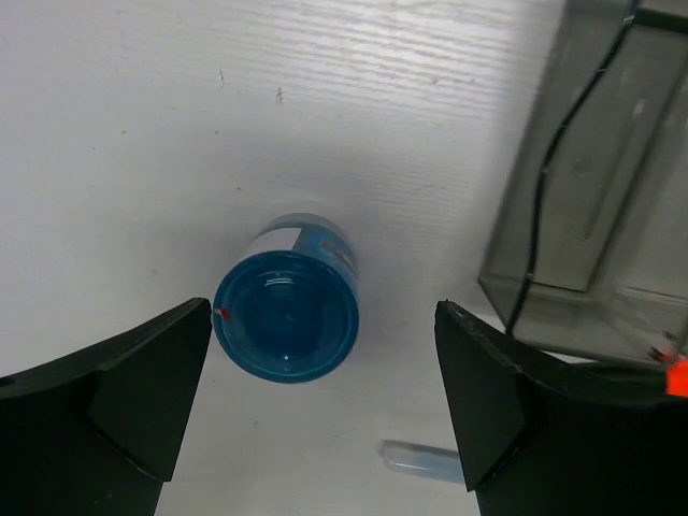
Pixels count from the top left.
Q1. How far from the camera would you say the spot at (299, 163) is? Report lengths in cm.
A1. 22.8

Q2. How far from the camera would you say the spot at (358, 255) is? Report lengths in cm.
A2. 24.5

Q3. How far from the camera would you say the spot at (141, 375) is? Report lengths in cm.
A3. 9.9

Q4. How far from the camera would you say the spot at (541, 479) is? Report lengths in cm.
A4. 7.3

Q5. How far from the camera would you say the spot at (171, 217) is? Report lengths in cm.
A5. 24.1

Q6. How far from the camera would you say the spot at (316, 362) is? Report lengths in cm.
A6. 19.0

